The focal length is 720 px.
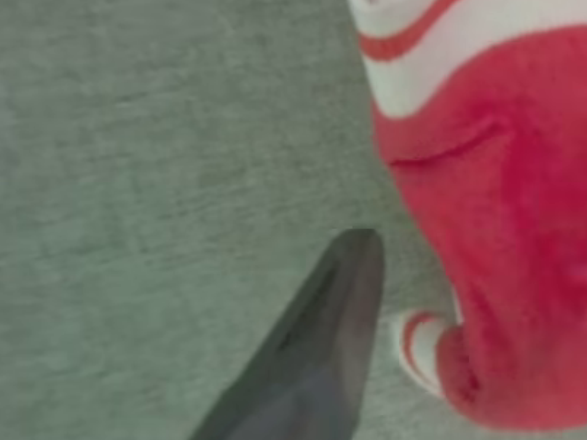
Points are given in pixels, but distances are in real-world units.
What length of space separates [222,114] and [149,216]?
0.022m

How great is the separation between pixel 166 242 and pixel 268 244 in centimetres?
1.7

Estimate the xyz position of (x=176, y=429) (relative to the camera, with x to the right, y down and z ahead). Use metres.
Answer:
(-0.020, 0.038, 0.150)

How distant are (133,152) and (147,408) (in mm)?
47

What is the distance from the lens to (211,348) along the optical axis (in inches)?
5.72

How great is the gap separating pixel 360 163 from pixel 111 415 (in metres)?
0.063

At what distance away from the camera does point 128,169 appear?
13.6 centimetres

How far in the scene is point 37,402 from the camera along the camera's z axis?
149 millimetres

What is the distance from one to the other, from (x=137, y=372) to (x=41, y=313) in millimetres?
19

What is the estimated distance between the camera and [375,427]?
150 millimetres

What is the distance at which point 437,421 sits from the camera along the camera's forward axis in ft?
0.492

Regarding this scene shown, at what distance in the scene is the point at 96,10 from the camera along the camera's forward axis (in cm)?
13.0

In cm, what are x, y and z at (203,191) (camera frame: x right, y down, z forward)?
(-1.5, -0.5, 13.7)

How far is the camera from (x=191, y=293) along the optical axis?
142mm

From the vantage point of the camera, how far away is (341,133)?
0.133 metres

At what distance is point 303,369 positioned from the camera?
0.084 m

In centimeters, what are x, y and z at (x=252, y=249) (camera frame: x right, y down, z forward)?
(-0.7, 0.5, 14.0)
